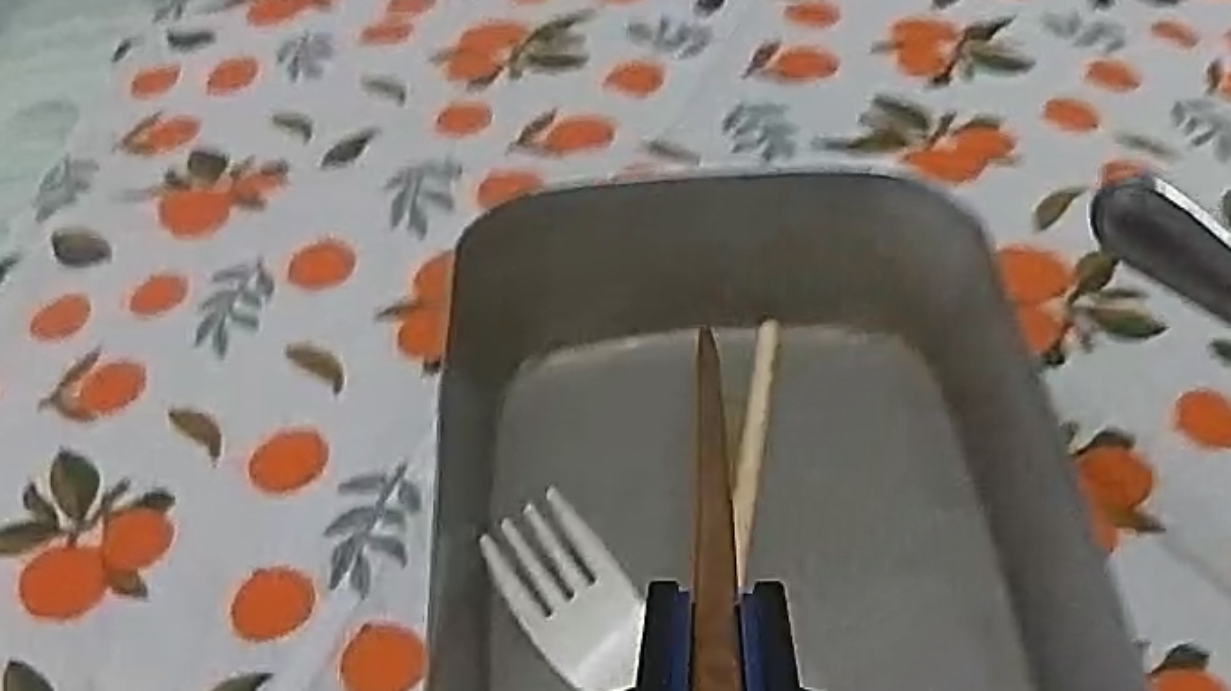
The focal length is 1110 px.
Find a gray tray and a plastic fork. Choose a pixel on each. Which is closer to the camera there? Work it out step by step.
Gray tray: pixel (923, 527), depth ≈ 25.9 cm
Plastic fork: pixel (573, 599), depth ≈ 23.0 cm
Depths: 23.0 < 25.9
Closer: plastic fork
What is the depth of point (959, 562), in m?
0.252
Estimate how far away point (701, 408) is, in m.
0.274
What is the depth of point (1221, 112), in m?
0.389
